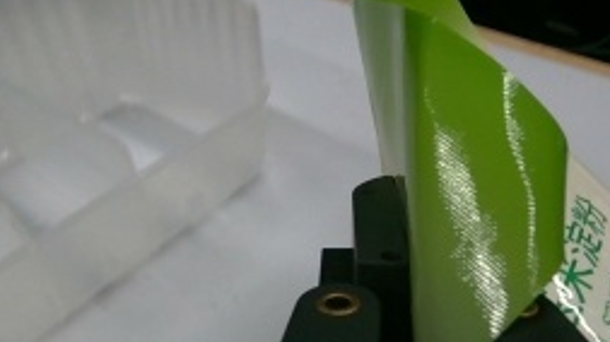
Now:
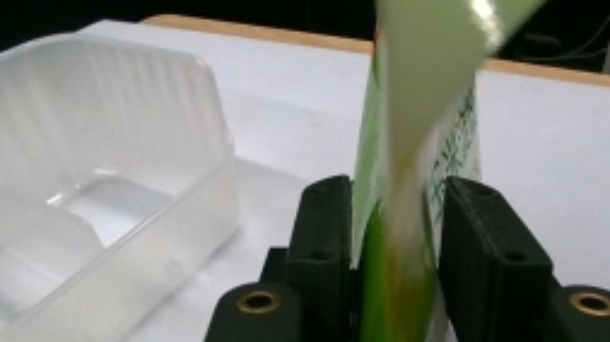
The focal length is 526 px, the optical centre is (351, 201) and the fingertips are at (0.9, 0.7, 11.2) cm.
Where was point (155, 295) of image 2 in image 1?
[175, 225]
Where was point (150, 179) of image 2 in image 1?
[175, 113]
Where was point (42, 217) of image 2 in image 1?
[72, 135]
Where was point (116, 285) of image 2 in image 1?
[142, 211]
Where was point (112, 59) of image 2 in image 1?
out of view
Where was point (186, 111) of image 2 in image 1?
[223, 50]
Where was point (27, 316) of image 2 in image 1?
[53, 230]
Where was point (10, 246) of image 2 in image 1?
[33, 160]
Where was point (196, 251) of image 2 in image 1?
[218, 189]
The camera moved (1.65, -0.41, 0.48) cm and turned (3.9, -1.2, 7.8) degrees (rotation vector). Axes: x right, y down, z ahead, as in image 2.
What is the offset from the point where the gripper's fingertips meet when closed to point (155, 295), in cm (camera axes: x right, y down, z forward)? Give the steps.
In image 1: (175, 225)
Lens distortion: small
Without the rotation = (175, 225) rotated by (-3.9, 1.2, -7.8) degrees = (193, 284)
Parallax in x = 193 − 155 = 38 px
Pixels from centre = 193 − 351 = -158 px
Depth = (focal length × move right − pixels from centre × move ahead) ÷ parallax = (526 × 1.65 − (-158) × 0.48) ÷ 38 = (867.9 − (-75.84)) ÷ 38 = 943.74 ÷ 38 = 24.8 cm
Right of the camera = (x − centre x) × depth ÷ focal length = (155 − 351) × 24.8 ÷ 526 = -9.2 cm
Down from the camera = (y − centre y) × depth ÷ focal length = (295 − 201) × 24.8 ÷ 526 = 4.4 cm
From the fingertips = (right, down, depth) − fingertips = (-9.2, 4.4, 24.8) − (0.9, 0.7, 11.2) = (-10.1, 3.7, 13.6) cm
If I closed now, would that point be between the fingertips? no
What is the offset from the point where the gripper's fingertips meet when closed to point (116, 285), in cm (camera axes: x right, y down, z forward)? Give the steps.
In image 1: (142, 211)
Lens distortion: small
Without the rotation = (142, 211) rotated by (-3.9, 1.2, -7.8) degrees = (159, 274)
Parallax in x = 159 − 116 = 43 px
Pixels from centre = 159 − 351 = -192 px
Depth = (focal length × move right − pixels from centre × move ahead) ÷ parallax = (526 × 1.65 − (-192) × 0.48) ÷ 43 = (867.9 − (-92.16)) ÷ 43 = 960.06 ÷ 43 = 22.3 cm
Right of the camera = (x − centre x) × depth ÷ focal length = (116 − 351) × 22.3 ÷ 526 = -10.0 cm
Down from the camera = (y − centre y) × depth ÷ focal length = (285 − 201) × 22.3 ÷ 526 = 3.6 cm
From the fingertips = (right, down, depth) − fingertips = (-10.0, 3.6, 22.3) − (0.9, 0.7, 11.2) = (-10.9, 2.9, 11.1) cm
If I closed now, would that point be between the fingertips? no
